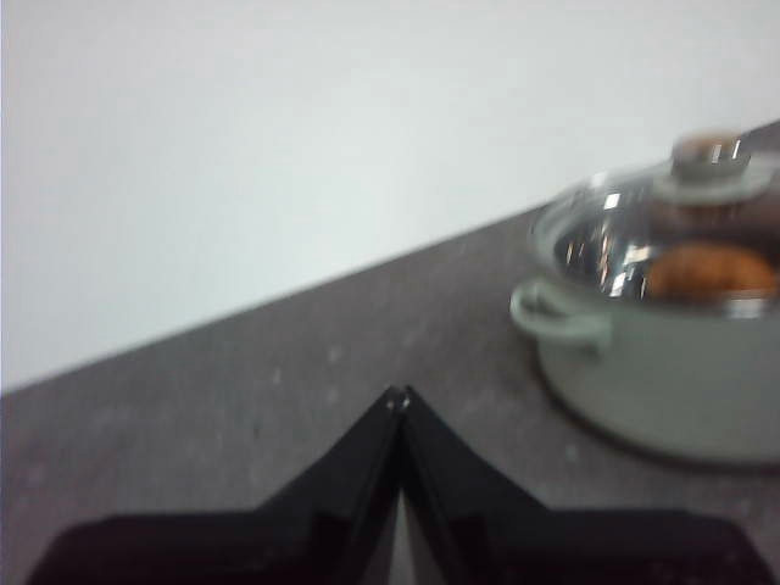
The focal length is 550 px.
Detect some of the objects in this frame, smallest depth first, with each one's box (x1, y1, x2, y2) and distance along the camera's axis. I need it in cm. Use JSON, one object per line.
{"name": "light green cooking pot", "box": [511, 136, 780, 463], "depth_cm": 31.7}
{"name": "glass pot lid", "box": [531, 133, 780, 316], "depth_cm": 36.5}
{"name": "orange food item", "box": [647, 243, 778, 300], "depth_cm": 41.2}

